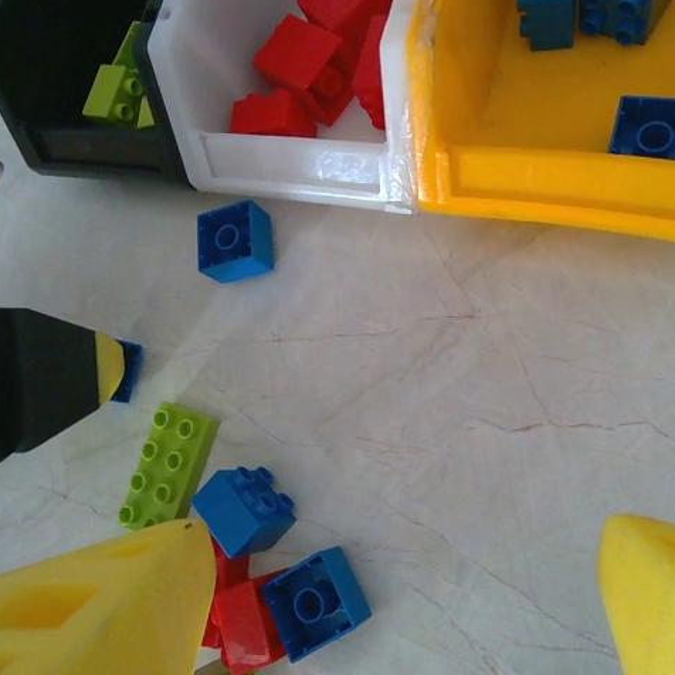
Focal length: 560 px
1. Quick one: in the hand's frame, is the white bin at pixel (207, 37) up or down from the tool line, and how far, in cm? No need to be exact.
Shift 8cm up.
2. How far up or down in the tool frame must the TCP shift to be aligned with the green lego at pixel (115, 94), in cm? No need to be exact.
Move the gripper 6cm up.
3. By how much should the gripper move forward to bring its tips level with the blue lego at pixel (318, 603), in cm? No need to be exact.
That'd be 9cm.
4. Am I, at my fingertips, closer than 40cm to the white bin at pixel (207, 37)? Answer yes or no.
Yes.
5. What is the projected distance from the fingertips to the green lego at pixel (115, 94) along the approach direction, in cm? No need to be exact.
About 27cm, forward only.
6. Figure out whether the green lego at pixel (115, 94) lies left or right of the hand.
Easy: left.
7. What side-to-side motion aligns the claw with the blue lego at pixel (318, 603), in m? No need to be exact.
0.03m to the left or so.
